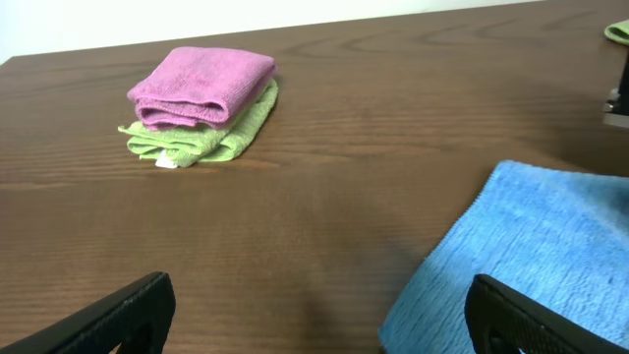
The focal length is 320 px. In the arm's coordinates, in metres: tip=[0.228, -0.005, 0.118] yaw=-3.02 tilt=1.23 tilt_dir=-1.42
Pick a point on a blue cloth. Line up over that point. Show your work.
Blue cloth: pixel (541, 232)
Where the gripper would land: below the image
Offset right in the image ≈ 0.163 m
Offset up in the image ≈ 0.096 m
Image right, in the arm's axes = (cos(yaw), sin(yaw)) = (cos(-3.02), sin(-3.02)) = (-0.993, -0.121)
Image up, in the arm's axes = (-sin(yaw), cos(yaw)) = (0.121, -0.993)
Move = offset right · image right + offset up · image up = 0.163 · (-0.993, -0.121) + 0.096 · (0.121, -0.993) = (-0.150, -0.115) m
Goal = tip + move = (0.228, -0.005) + (-0.150, -0.115) = (0.078, -0.120) m
Distance to move = √((-0.150)² + (-0.115)²) = 0.189 m
Lined up already (within 0.02 m)? 0.189 ≥ 0.02, so no
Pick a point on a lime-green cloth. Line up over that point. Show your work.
Lime-green cloth: pixel (195, 144)
Where the gripper would land: below the image
Offset right in the image ≈ -0.125 m
Offset up in the image ≈ 0.195 m
Image right, in the arm's axes = (cos(yaw), sin(yaw)) = (cos(-3.02), sin(-3.02)) = (-0.993, -0.121)
Image up, in the arm's axes = (-sin(yaw), cos(yaw)) = (0.121, -0.993)
Move = offset right · image right + offset up · image up = -0.125 · (-0.993, -0.121) + 0.195 · (0.121, -0.993) = (0.148, -0.179) m
Goal = tip + move = (0.228, -0.005) + (0.148, -0.179) = (0.376, -0.184) m
Distance to move = √(0.148² + (-0.179)²) = 0.232 m
Lined up already (within 0.02 m)? 0.232 ≥ 0.02, so no
